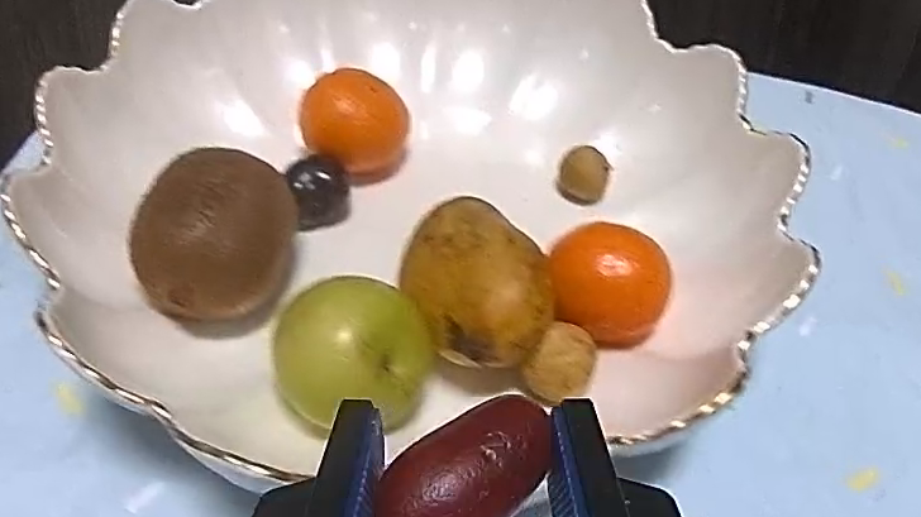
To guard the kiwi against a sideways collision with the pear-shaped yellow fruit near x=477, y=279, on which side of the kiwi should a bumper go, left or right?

Right.

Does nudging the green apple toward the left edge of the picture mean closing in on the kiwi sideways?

Yes.

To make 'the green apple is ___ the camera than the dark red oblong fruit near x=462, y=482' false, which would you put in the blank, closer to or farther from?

Closer to.

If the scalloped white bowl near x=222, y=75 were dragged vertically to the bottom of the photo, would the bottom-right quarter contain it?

No.

